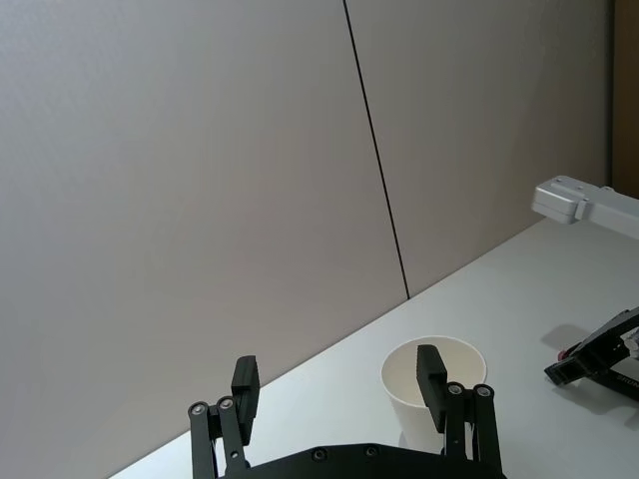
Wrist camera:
What's the distance between pixel x=154, y=61 and the pen holder at x=461, y=372? In centimetres, please. 43.3 centimeters
Tell me the distance from the viewpoint to pixel x=154, y=61. In centimetres, please. 40.8 centimeters
So how far away from us is pixel x=86, y=360 in this picture? In centimetres, please. 42.6 centimeters
Camera distance of the pen holder at x=461, y=372? In centimetres, please. 35.4 centimeters
